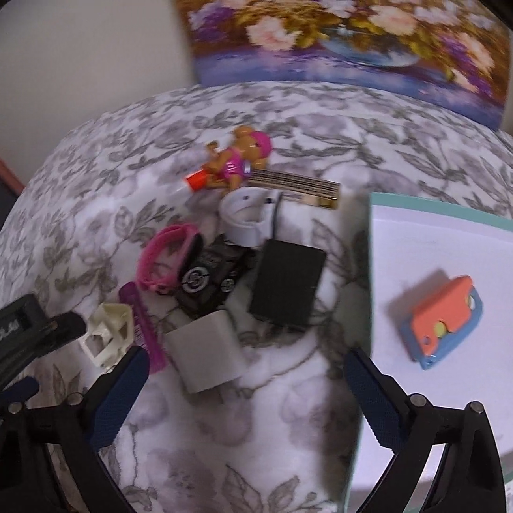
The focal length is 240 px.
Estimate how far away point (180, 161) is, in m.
0.250
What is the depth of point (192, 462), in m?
0.134
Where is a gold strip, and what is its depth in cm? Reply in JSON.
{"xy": [295, 186], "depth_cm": 19.1}
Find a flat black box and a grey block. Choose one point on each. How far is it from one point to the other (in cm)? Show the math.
Flat black box: at (286, 287), depth ≈ 14.5 cm
Grey block: at (205, 354), depth ≈ 13.8 cm
Gap across the image ≈ 6.3 cm
Depth gap = 14.5 − 13.8 = 0.7 cm
Distance = √(gap across the image² + depth gap²) = √(6.3² + 0.7²) = 6.3 cm
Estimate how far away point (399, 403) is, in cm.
6.3
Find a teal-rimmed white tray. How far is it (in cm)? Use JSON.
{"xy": [436, 276], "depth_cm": 14.5}
